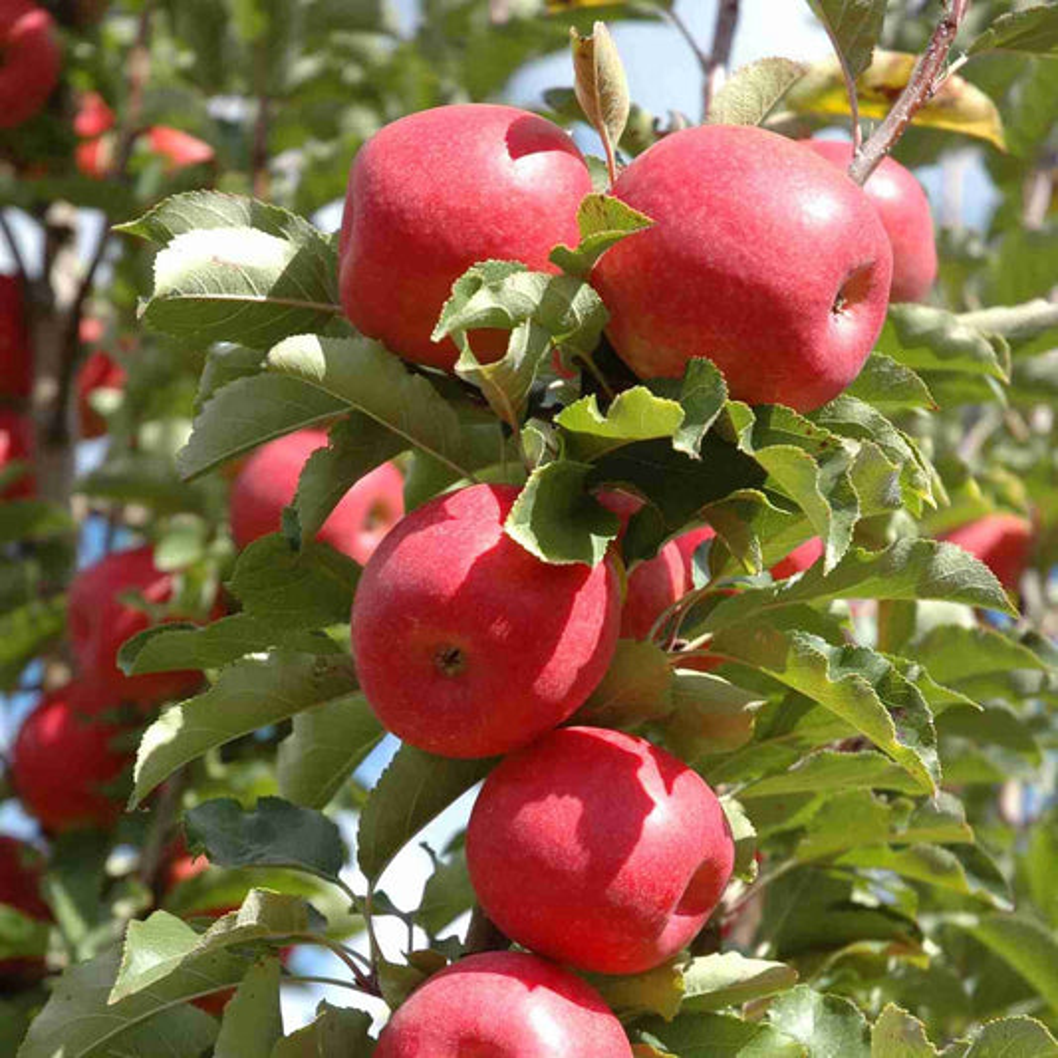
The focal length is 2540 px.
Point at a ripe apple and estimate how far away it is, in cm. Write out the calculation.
Position in the image: (745, 264)
Edge pixels: (614, 185), (872, 344)
Span in pixels = √((872 - 614)² + (344 - 185)²) = 303 px
Physical span ≈ 7.5 cm
Depth = focal length · physical span / span in pixels = 2540 · 7.5 / 303 = 62.9 cm
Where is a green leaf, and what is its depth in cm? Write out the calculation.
Position in the image: (878, 580)
Edge pixels: (711, 612), (989, 572)
Span in pixels = √((989 - 711)² + (612 - 572)²) = 281 px
Physical span ≈ 7.3 cm
Depth = focal length · physical span / span in pixels = 2540 · 7.3 / 281 = 66.0 cm
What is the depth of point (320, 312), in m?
0.691
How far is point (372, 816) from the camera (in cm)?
68.3
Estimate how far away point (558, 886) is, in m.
0.608
